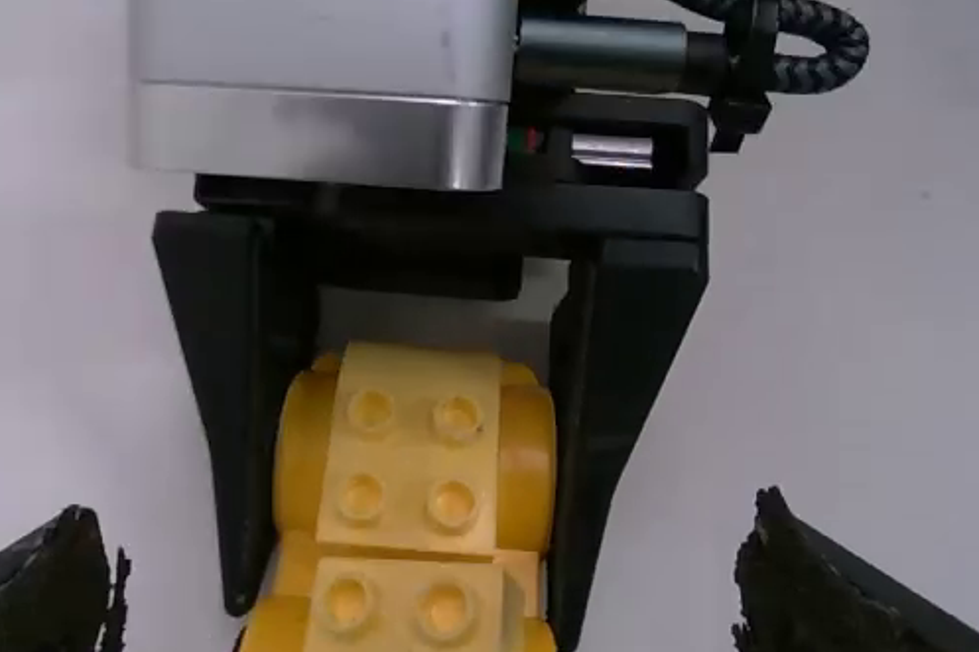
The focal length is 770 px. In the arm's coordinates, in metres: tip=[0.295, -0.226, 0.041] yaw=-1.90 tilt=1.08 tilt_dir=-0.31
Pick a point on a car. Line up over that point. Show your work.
Car: at (408, 448)
Where the gripper would land: (425, 620)
Offset right in the picture: about -0.002 m
Offset up in the picture: about 0.031 m
Picture right, in the arm's axes = (cos(yaw), sin(yaw)) = (cos(-1.90), sin(-1.90)) = (-0.323, -0.946)
Picture up, in the arm's axes = (-sin(yaw), cos(yaw)) = (0.946, -0.323)
Move = offset right * picture right + offset up * picture up = -0.002 * (-0.323, -0.946) + 0.031 * (0.946, -0.323) = (0.030, -0.008) m
Target = tip + move = (0.295, -0.226) + (0.030, -0.008) = (0.325, -0.234) m
Distance to move = sqrt(0.030^2 + (-0.008)^2) = 0.031 m
Lined up before moving (within 0.02 m)? 0.031 >= 0.02, so no
